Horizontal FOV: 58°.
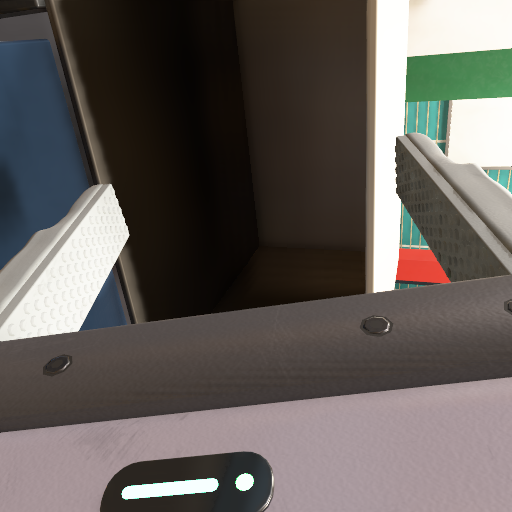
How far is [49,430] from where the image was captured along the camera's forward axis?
0.062 metres

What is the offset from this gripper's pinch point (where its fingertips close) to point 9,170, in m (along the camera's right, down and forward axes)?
(-0.102, -0.009, 0.008)

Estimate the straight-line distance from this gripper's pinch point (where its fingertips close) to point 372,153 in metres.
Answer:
0.082

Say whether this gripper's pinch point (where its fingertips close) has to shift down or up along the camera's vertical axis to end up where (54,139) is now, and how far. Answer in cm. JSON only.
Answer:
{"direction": "up", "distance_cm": 3.5}

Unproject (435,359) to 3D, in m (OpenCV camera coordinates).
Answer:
(0.024, 0.014, 0.061)

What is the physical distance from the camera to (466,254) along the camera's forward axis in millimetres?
112

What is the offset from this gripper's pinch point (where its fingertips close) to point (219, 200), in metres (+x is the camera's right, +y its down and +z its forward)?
(-0.037, -0.030, 0.292)

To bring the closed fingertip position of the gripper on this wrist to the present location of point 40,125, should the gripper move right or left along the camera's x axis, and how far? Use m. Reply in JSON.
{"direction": "left", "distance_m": 0.106}

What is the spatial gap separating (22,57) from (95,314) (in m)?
0.141

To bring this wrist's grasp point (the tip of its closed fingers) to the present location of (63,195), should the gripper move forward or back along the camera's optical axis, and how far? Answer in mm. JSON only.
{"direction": "forward", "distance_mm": 64}

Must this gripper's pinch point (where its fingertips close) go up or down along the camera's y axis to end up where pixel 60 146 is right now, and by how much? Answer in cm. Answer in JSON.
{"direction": "up", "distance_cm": 3.3}

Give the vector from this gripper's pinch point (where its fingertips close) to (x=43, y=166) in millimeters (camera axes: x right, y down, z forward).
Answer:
(-104, -17, 43)

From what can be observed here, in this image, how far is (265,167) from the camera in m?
0.550

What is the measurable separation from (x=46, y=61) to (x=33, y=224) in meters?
0.099

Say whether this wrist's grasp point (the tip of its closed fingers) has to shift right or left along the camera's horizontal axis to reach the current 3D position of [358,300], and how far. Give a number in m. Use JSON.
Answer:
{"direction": "right", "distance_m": 0.017}

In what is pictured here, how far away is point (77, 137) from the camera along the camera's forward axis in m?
0.454

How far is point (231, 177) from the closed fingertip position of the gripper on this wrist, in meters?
0.324

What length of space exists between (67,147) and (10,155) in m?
0.072

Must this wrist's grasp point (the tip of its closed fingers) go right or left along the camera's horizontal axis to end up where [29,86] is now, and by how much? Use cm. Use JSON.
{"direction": "left", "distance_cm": 10.8}

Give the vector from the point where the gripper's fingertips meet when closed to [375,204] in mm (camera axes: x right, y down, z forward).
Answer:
(64, -1, 62)
